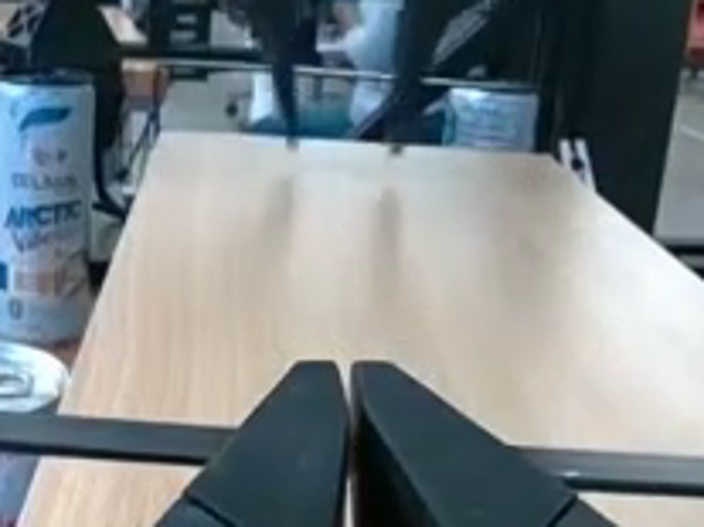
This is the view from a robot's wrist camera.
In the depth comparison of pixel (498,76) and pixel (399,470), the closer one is pixel (399,470).
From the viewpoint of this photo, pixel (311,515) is 2.9 inches away.
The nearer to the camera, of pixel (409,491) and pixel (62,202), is pixel (409,491).
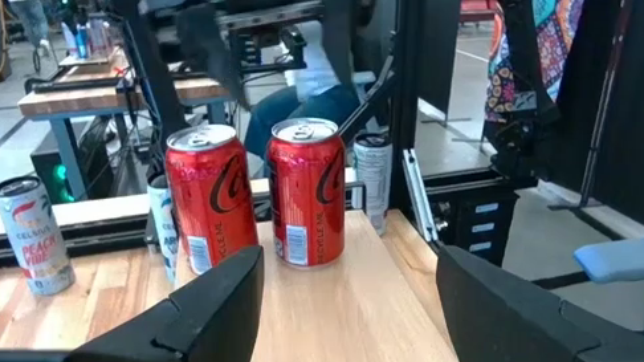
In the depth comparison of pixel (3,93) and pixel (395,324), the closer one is pixel (395,324).
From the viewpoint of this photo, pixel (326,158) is 13.8 inches away.
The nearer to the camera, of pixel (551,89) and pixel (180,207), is pixel (180,207).
